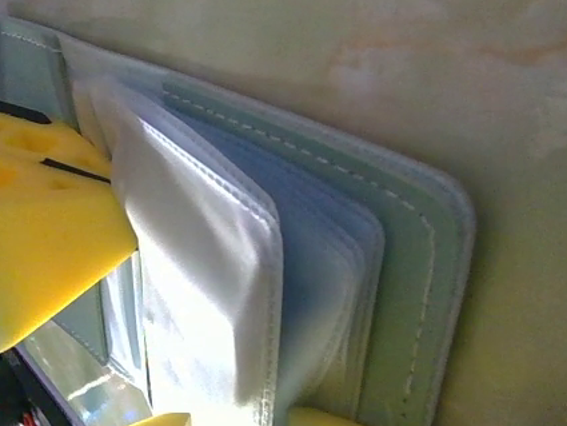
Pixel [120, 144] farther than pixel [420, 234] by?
3.6 cm farther.
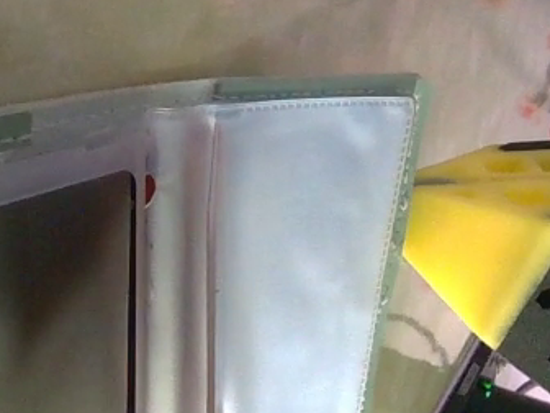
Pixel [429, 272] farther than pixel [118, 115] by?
6.9 cm farther.
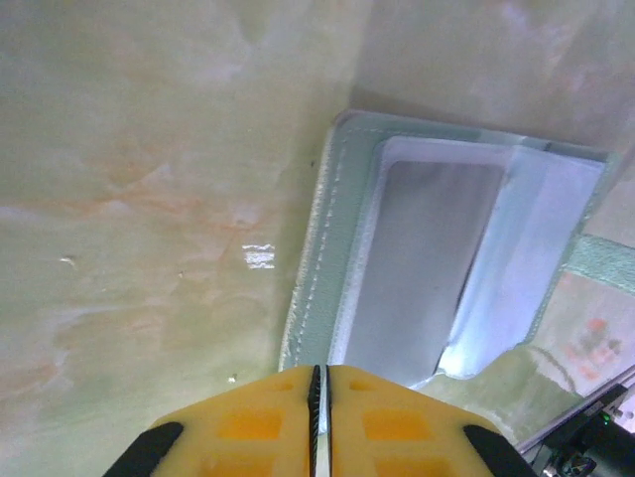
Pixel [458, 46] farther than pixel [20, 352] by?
3.2 cm farther.
